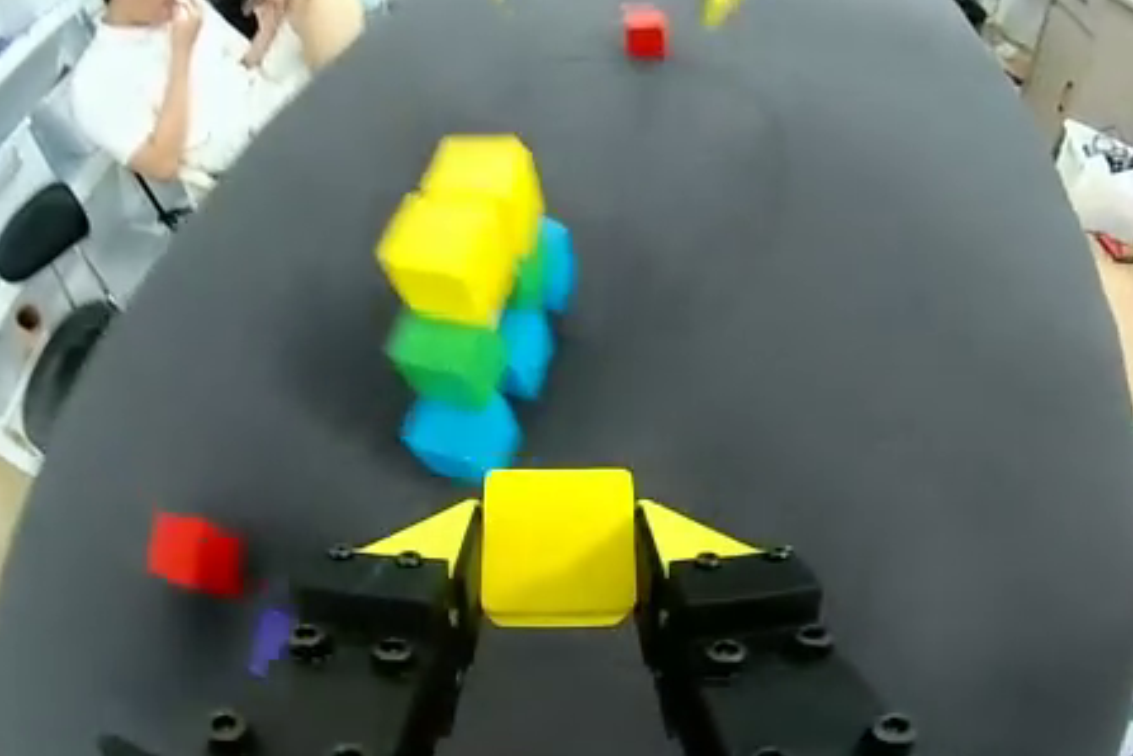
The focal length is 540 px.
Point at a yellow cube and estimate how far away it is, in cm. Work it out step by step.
Position in the image: (444, 254)
Endpoints: (438, 315), (454, 199)
Apparent span = √((454 − 438)² + (315 − 199)²) = 117 px
Physical span ≈ 4.0 cm
Distance = focal length × physical span / apparent span = 540 × 4.0 / 117 = 18.5 cm
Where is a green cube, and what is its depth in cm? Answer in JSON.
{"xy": [449, 364], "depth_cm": 17.9}
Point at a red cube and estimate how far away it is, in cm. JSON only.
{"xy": [196, 554], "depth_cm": 17.6}
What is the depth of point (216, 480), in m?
0.228
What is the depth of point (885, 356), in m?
0.215
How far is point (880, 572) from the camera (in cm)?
16.3
